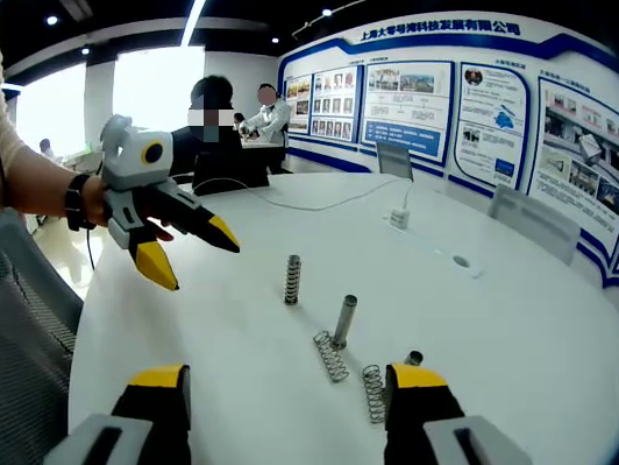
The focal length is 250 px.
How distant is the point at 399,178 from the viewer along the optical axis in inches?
44.58

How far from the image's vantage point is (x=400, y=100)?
2.21 metres

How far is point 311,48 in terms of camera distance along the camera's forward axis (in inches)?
124.52

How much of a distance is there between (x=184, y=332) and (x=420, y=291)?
11.66 inches

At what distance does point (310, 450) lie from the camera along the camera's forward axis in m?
0.12

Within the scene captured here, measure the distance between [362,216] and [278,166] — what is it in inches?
84.38

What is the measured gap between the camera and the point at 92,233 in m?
1.89

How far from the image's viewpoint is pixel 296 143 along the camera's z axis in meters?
4.14

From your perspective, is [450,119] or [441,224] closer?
[441,224]

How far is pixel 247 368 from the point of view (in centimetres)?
18.0

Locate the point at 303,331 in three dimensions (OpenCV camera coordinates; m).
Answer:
(-0.005, 0.097, 0.229)

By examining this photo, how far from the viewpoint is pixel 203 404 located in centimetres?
13.9

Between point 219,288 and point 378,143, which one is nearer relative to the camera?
point 219,288

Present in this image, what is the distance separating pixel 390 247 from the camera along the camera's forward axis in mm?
426

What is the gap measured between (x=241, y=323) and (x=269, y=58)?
517.2 cm

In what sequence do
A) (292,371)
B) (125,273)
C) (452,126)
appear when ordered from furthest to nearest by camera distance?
(452,126), (125,273), (292,371)

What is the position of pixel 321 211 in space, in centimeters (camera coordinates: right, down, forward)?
(2.8, -4.7, 55.5)

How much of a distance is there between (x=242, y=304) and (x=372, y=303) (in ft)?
0.50

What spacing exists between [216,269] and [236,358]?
150 millimetres

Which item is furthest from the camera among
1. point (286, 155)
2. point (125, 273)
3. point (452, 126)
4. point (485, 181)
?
point (286, 155)

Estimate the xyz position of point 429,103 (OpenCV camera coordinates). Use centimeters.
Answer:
(117.1, -125.3, 192.4)

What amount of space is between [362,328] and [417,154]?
7.908ft

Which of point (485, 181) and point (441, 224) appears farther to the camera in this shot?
point (485, 181)
